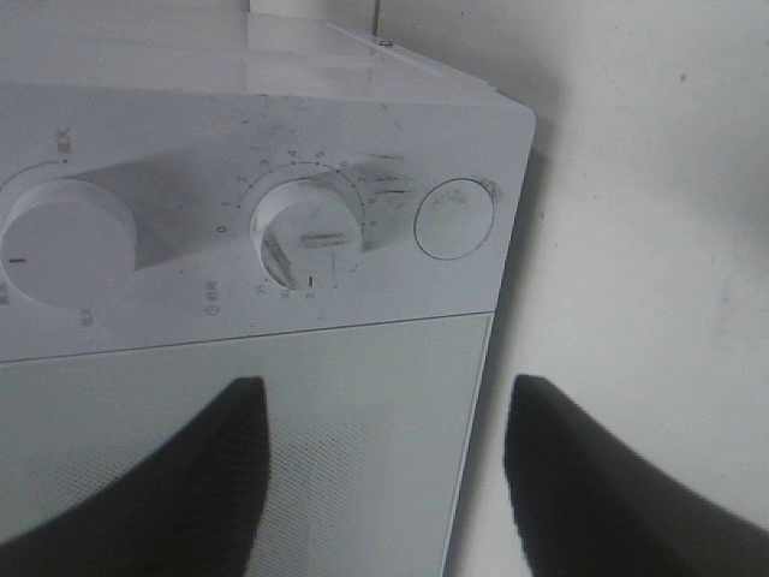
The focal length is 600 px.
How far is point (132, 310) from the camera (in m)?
0.212
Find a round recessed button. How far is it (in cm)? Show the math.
Position in the image: (454, 216)
Endpoints: (454, 179), (454, 259)
Span in pixels = 259 - 179 = 80 px
True span ≈ 3.4 cm
Depth = focal length × true span / span in pixels = 600 × 3.4 / 80 = 25.5 cm
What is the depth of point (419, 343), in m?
0.264
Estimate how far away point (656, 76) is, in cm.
20.3
